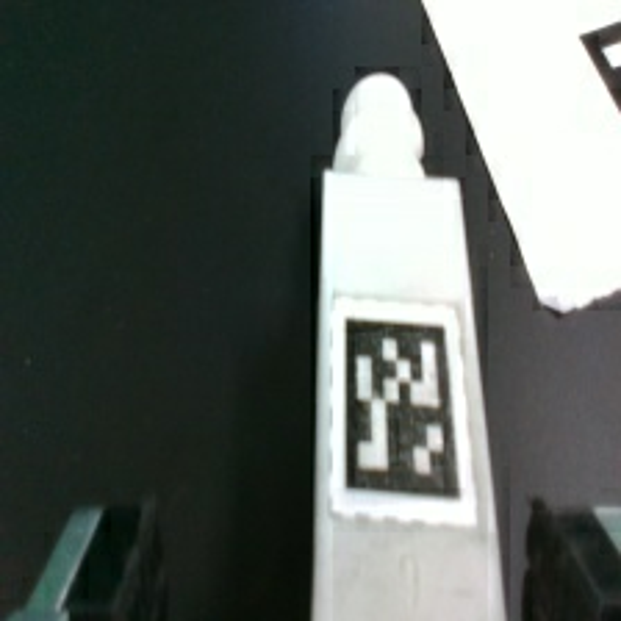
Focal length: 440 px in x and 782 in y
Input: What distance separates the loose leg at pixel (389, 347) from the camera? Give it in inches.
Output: 3in.
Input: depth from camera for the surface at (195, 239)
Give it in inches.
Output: 5in.
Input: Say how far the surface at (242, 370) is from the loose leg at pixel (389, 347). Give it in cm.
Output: 5cm.
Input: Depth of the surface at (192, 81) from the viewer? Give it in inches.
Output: 6in.
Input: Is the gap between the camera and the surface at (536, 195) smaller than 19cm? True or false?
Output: True.
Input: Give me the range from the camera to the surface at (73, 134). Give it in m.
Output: 0.14m.
